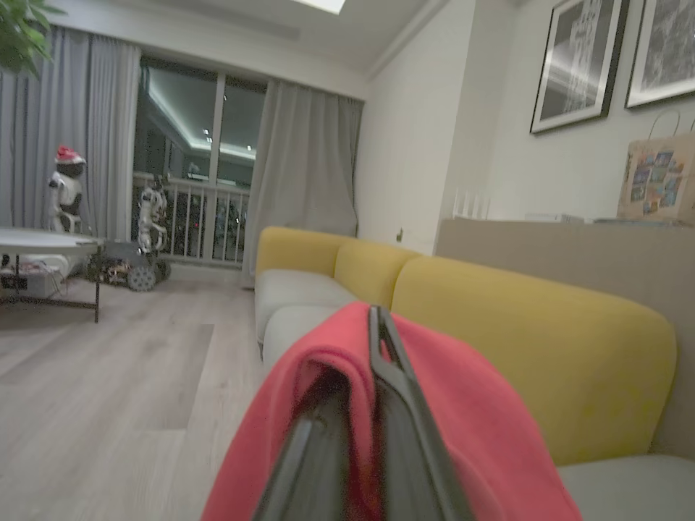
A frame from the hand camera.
1. Point x=216, y=257 and the round table @ x=1, y=242: which is further from the camera?
Point x=216, y=257 sits farther back.
2. What is the range offset of point x=12, y=285 behind point x=184, y=430?
My estimate is 3.0 feet.
3. camera to point x=49, y=485 distance pls
It's about 3.0 feet away.
